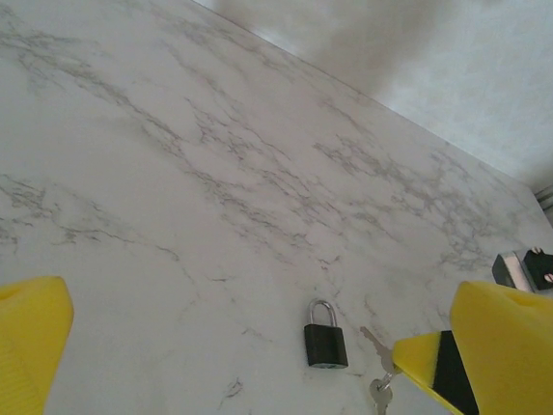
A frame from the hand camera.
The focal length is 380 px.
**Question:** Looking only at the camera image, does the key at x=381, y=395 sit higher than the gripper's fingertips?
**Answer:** no

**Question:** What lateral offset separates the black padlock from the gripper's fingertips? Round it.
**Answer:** 2 in right

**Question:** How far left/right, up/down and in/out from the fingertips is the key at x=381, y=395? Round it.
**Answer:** 4 in right, 8 in down, 4 in forward

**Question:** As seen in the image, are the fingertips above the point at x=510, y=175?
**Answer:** no

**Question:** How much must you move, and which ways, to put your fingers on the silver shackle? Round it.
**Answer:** 2 in right, 6 in down, 6 in forward

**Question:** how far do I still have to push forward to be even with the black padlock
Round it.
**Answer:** 4 in

